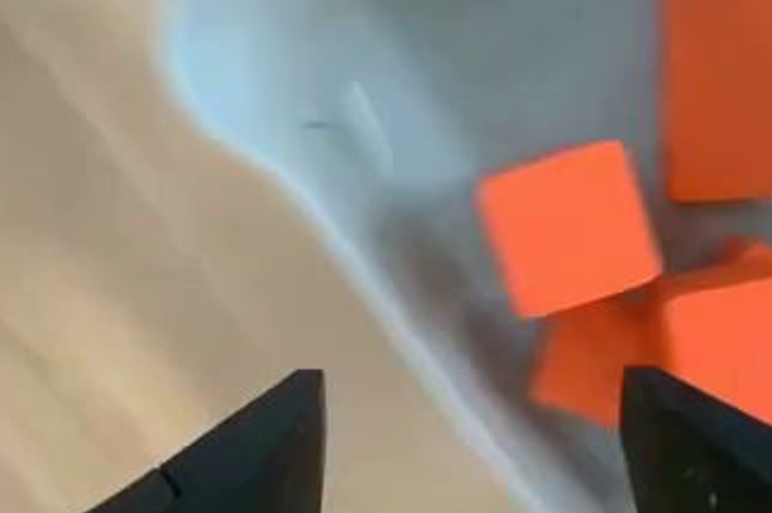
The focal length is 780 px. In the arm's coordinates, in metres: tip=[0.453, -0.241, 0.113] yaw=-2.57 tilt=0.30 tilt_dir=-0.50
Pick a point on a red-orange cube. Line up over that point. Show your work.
Red-orange cube: pixel (562, 204)
Spot straight below the gripper: (501, 293)
Gap right in the picture ~ 0.013 m
Gap up in the picture ~ 0.026 m
Picture right, in the arm's axes = (cos(yaw), sin(yaw)) = (cos(-2.57), sin(-2.57)) = (-0.841, -0.541)
Picture up, in the arm's axes = (-sin(yaw), cos(yaw)) = (0.541, -0.841)
Move = gap right * picture right + gap up * picture up = 0.013 * (-0.841, -0.541) + 0.026 * (0.541, -0.841) = (0.003, -0.029) m
New position = tip + move = (0.453, -0.241) + (0.003, -0.029) = (0.456, -0.270) m
Length of the move = sqrt(0.003**2 + (-0.029)**2) = 0.029 m
Lined up before moving (within 0.02 m)? 0.029 >= 0.02, so no
